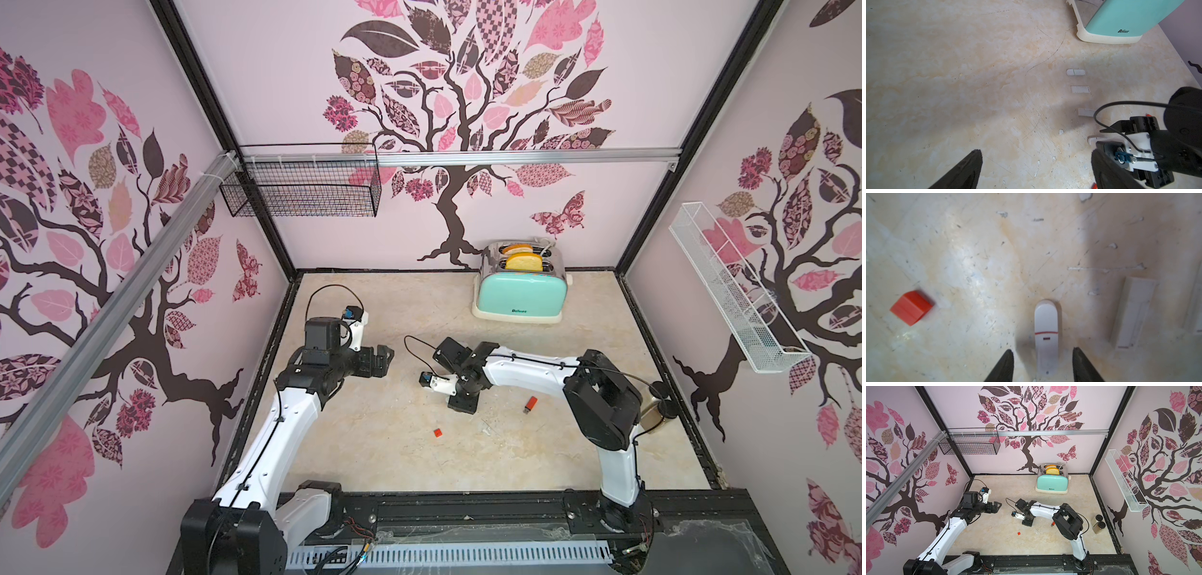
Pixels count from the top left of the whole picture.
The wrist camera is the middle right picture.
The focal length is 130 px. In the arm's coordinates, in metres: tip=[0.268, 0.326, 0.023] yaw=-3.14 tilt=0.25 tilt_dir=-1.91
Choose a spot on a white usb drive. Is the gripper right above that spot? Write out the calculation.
White usb drive: pixel (1046, 319)
Spot straight below the gripper: (1042, 350)
Offset right in the picture ≈ 0.003 m
Offset up in the picture ≈ 0.025 m
Picture right, in the arm's axes = (cos(yaw), sin(yaw)) = (cos(-3.14), sin(-3.14)) = (-1.000, -0.002)
Picture up, in the arm's axes = (-sin(yaw), cos(yaw)) = (0.002, -1.000)
Move = offset right × picture right + offset up × picture up = 0.003 × (-1.000, -0.002) + 0.025 × (0.002, -1.000) = (-0.003, -0.025) m
Target = tip + move = (0.268, 0.326) + (-0.003, -0.025) = (0.265, 0.301) m
Distance to move = √((-0.003)² + (-0.025)²) = 0.025 m
Lined up (within 0.02 m)? 0.025 ≥ 0.02, so no
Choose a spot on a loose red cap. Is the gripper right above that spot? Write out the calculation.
Loose red cap: pixel (912, 307)
Spot straight below the gripper: (1042, 350)
Offset right in the picture ≈ -0.088 m
Offset up in the picture ≈ 0.036 m
Picture right, in the arm's axes = (cos(yaw), sin(yaw)) = (cos(-3.14), sin(-3.14)) = (-1.000, -0.002)
Picture up, in the arm's axes = (-sin(yaw), cos(yaw)) = (0.002, -1.000)
Move = offset right × picture right + offset up × picture up = -0.088 × (-1.000, -0.002) + 0.036 × (0.002, -1.000) = (0.088, -0.036) m
Target = tip + move = (0.268, 0.326) + (0.088, -0.036) = (0.356, 0.290) m
Distance to move = √(0.088² + (-0.036)²) = 0.095 m
Lined up (within 0.02 m)? 0.095 ≥ 0.02, so no
